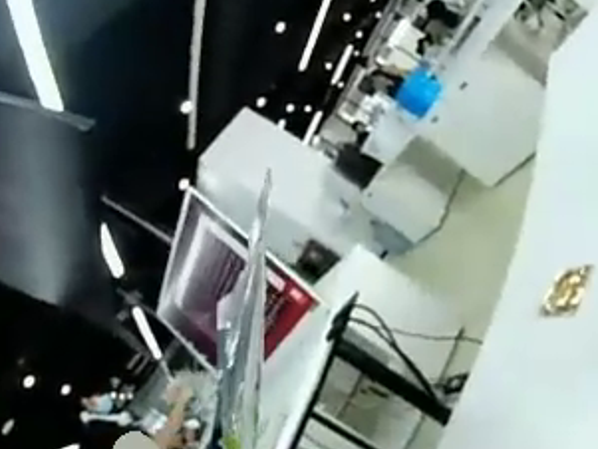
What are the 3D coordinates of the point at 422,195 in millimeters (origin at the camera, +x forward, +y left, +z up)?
(3733, -1122, 285)

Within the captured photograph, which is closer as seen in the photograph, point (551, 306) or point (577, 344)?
point (577, 344)

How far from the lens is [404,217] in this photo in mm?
3834

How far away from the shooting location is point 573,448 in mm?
249

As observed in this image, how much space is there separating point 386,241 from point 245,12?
2752 millimetres

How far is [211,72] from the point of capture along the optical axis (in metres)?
4.099

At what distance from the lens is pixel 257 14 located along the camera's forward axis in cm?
408.8

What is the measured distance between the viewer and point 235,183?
466.2 cm

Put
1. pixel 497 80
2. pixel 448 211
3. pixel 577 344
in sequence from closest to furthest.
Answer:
pixel 577 344 < pixel 497 80 < pixel 448 211

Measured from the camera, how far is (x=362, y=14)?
18.361ft

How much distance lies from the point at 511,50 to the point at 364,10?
3603 mm

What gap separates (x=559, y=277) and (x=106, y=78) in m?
3.121

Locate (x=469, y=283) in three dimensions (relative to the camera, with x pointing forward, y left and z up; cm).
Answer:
(252.5, -110.0, -33.5)

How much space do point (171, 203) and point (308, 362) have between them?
4951 mm

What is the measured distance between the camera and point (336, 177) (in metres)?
4.143

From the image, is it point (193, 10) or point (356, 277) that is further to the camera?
point (193, 10)

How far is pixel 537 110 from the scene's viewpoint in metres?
2.455

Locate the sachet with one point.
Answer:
(241, 312)
